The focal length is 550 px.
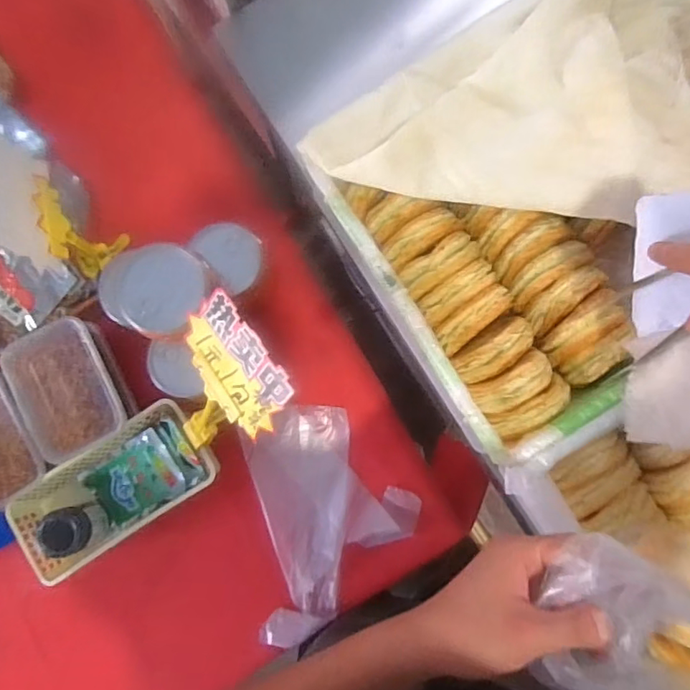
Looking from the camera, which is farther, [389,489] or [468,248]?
[389,489]

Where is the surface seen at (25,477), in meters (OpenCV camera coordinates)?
(-0.418, 0.173, 0.716)

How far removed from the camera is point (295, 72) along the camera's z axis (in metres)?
1.125

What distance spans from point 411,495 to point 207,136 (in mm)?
621

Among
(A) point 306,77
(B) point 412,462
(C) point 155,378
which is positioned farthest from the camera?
(A) point 306,77

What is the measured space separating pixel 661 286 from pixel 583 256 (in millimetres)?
131

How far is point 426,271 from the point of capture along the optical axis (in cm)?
60.3

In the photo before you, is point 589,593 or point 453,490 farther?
point 453,490

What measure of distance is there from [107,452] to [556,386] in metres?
0.601

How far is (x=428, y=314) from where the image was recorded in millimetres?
613

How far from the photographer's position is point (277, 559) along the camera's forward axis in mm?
759

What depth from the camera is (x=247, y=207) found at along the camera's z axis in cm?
87.2

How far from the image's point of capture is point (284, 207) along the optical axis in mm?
1254

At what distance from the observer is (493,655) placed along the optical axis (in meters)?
0.340

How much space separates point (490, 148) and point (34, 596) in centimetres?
84.4

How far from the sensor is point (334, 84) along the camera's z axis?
122.7 cm

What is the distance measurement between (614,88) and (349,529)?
2.023 feet

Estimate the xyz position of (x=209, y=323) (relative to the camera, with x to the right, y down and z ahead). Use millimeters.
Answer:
(-141, -22, 568)

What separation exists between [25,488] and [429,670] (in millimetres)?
594

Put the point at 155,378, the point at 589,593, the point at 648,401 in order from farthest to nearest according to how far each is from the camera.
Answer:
the point at 155,378 > the point at 648,401 > the point at 589,593

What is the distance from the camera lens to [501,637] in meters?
0.341

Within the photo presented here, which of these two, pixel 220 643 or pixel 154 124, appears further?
pixel 154 124

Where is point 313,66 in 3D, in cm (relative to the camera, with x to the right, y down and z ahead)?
(-6.5, -58.1, 115.2)
